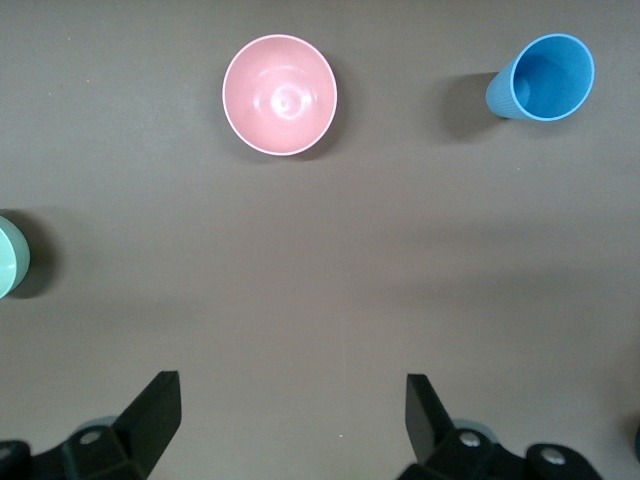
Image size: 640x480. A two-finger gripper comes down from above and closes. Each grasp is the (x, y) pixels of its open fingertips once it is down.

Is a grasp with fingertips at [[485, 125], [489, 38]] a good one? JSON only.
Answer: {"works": false, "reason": "slips"}

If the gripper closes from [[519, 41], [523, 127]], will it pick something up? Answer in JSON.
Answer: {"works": true}

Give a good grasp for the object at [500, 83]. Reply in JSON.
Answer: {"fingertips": [[524, 127], [531, 38]]}

